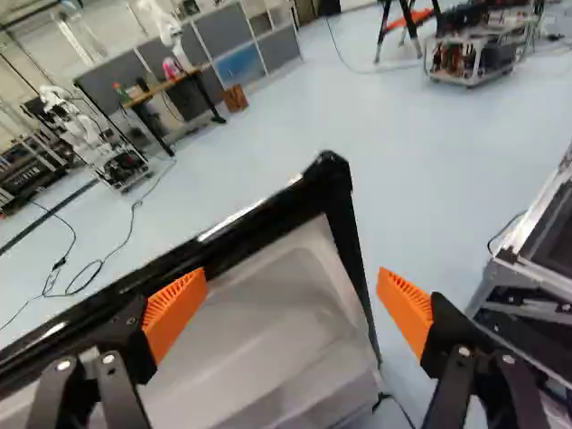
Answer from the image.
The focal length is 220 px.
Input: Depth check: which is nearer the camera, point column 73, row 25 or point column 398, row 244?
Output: I'd say point column 398, row 244.
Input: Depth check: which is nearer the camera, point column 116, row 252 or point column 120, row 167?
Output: I'd say point column 116, row 252.
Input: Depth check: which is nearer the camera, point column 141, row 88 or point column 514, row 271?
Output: I'd say point column 514, row 271.
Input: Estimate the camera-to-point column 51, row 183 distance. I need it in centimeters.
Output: Around 453 centimeters.
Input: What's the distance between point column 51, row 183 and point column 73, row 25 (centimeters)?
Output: It comes to 314 centimeters.
